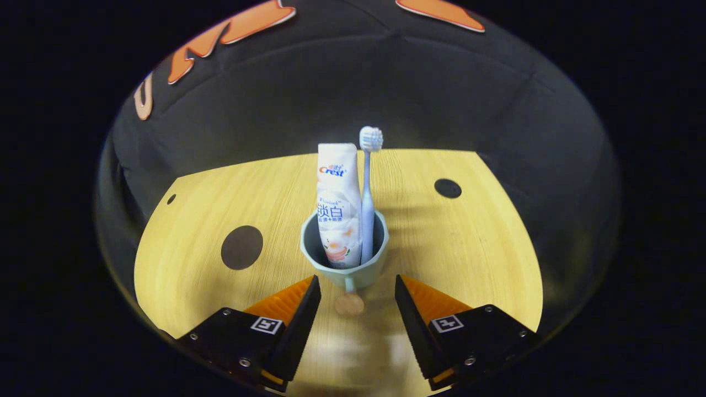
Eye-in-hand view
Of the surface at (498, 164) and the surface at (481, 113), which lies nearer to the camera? the surface at (481, 113)
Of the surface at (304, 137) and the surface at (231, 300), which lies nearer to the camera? the surface at (231, 300)
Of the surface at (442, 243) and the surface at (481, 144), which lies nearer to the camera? the surface at (442, 243)
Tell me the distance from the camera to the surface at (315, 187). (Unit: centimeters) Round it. approx. 33 centimetres
